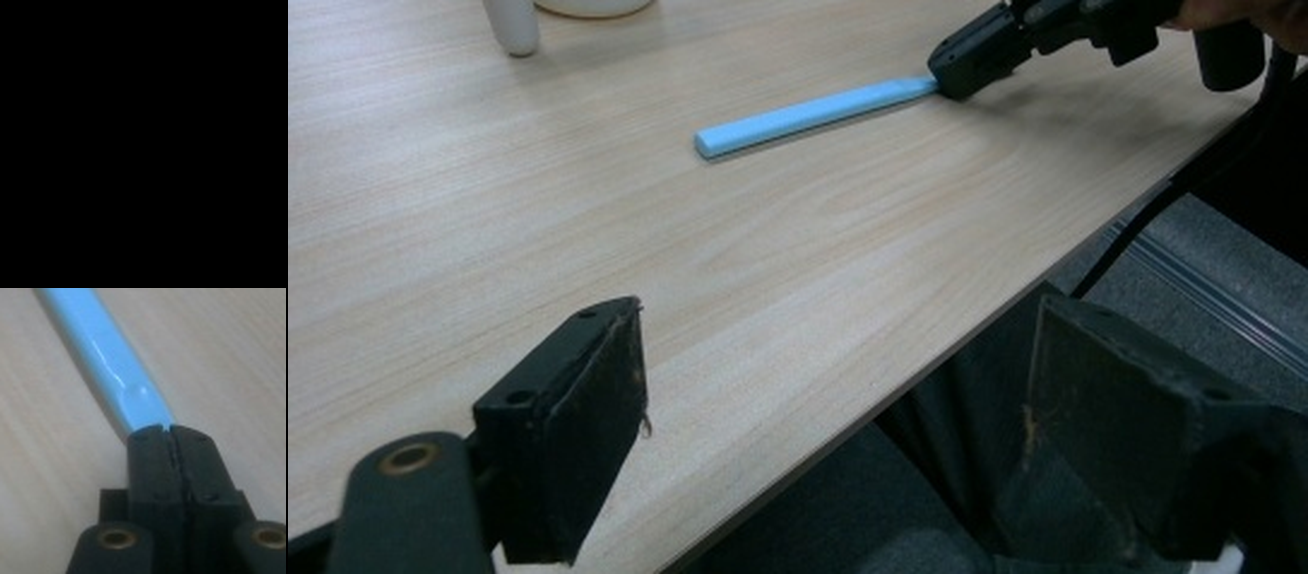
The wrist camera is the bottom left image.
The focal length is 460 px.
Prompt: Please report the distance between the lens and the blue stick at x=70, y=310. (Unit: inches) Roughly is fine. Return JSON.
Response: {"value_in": 5}

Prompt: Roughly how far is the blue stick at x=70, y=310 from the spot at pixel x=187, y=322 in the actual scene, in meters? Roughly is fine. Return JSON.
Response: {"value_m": 0.03}

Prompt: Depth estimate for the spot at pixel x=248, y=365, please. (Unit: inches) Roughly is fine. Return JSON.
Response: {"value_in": 5}

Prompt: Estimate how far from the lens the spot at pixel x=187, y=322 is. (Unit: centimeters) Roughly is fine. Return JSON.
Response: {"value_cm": 13}

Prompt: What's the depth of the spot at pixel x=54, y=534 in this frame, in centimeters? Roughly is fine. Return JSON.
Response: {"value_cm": 11}

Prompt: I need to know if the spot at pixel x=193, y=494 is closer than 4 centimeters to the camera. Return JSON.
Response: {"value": false}

